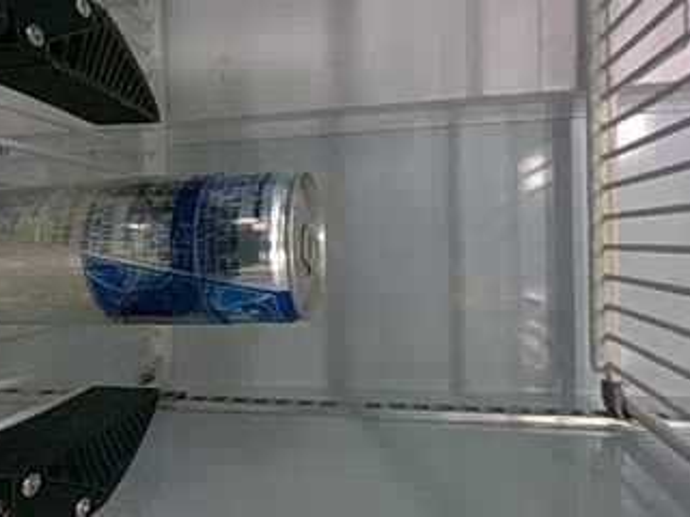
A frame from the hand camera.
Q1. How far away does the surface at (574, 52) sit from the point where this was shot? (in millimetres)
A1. 280

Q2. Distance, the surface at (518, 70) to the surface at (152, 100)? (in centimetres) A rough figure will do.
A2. 22

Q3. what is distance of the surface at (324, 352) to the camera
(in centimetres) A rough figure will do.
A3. 31

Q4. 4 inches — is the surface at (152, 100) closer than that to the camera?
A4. No

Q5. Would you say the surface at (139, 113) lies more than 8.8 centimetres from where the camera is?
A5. Yes

